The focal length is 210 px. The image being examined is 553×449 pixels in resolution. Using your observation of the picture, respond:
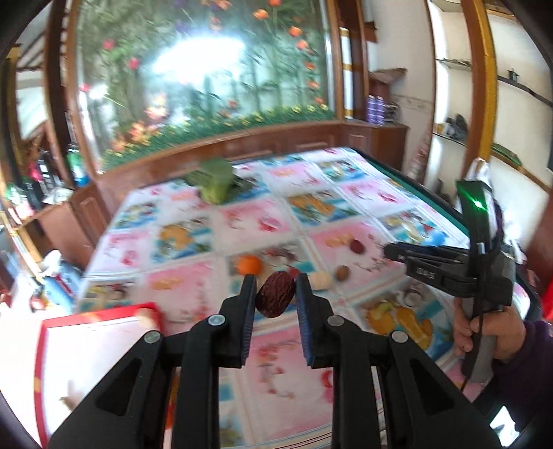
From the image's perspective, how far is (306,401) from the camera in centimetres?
15.6

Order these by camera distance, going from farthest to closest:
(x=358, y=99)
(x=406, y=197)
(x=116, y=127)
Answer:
(x=358, y=99)
(x=116, y=127)
(x=406, y=197)

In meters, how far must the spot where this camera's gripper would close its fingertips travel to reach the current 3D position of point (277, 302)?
0.023

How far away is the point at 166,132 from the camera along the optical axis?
3.637ft

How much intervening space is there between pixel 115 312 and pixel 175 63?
1.349 m

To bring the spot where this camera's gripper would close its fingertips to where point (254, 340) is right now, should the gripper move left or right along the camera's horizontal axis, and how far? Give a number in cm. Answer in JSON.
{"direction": "left", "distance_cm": 2.2}

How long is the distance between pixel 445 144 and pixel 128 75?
2.067 meters

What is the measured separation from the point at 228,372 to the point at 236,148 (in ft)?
4.089

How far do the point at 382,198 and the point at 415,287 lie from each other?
10.04 inches

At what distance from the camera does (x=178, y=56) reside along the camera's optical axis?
871mm

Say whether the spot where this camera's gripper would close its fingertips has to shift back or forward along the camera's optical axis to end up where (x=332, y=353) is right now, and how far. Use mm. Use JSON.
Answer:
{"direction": "back", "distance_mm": 68}

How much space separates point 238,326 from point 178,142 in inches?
53.52

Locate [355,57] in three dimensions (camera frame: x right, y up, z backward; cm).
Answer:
(62.5, 131.2, -116.0)

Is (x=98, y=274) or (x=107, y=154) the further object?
(x=107, y=154)

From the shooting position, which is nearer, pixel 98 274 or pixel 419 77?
pixel 98 274

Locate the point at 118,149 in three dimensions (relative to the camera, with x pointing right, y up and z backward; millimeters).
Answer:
(-1008, 504, -1031)

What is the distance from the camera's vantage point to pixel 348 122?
136.0 centimetres

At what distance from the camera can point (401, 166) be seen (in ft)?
5.015

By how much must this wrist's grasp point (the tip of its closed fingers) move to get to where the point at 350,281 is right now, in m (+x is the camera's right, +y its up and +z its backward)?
(0.107, -0.040, -0.146)

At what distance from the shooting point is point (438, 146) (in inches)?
39.51

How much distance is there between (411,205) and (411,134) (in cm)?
141.0

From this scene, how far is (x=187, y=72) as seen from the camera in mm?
956

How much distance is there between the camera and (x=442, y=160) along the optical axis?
3.484 ft

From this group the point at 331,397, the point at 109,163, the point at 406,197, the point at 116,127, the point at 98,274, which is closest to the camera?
the point at 331,397

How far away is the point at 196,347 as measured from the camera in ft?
0.192

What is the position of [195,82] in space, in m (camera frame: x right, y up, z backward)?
(-0.482, 0.889, -1.012)

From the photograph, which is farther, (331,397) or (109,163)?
(109,163)
